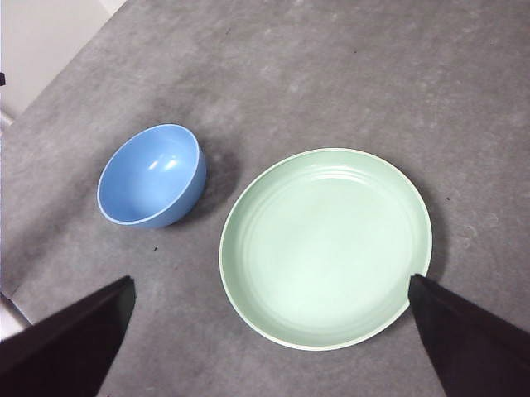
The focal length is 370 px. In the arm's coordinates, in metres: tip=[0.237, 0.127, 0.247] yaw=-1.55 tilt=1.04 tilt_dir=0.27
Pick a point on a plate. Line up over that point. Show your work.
Plate: pixel (325, 246)
Where the gripper would land: (380, 390)
Offset right in the image ≈ -0.030 m
Offset up in the image ≈ 0.126 m
Image right, in the arm's axes = (cos(yaw), sin(yaw)) = (cos(-1.55), sin(-1.55)) = (0.021, -1.000)
Image up, in the arm's axes = (-sin(yaw), cos(yaw)) = (1.000, 0.021)
Move = offset right · image right + offset up · image up = -0.030 · (0.021, -1.000) + 0.126 · (1.000, 0.021) = (0.125, 0.033) m
Target = tip + move = (0.237, 0.127) + (0.125, 0.033) = (0.362, 0.160) m
Distance to move = √(0.125² + 0.033²) = 0.129 m
Lined up before moving (within 0.02 m)? 0.129 ≥ 0.02, so no
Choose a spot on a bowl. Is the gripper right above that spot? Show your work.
Bowl: pixel (153, 175)
Where the gripper would land: (380, 390)
Offset right in the image ≈ -0.246 m
Offset up in the image ≈ 0.259 m
Image right, in the arm's axes = (cos(yaw), sin(yaw)) = (cos(-1.55), sin(-1.55)) = (0.021, -1.000)
Image up, in the arm's axes = (-sin(yaw), cos(yaw)) = (1.000, 0.021)
Move = offset right · image right + offset up · image up = -0.246 · (0.021, -1.000) + 0.259 · (1.000, 0.021) = (0.254, 0.251) m
Target = tip + move = (0.237, 0.127) + (0.254, 0.251) = (0.491, 0.378) m
Distance to move = √(0.254² + 0.251²) = 0.357 m
Lined up (within 0.02 m)? 0.357 ≥ 0.02, so no
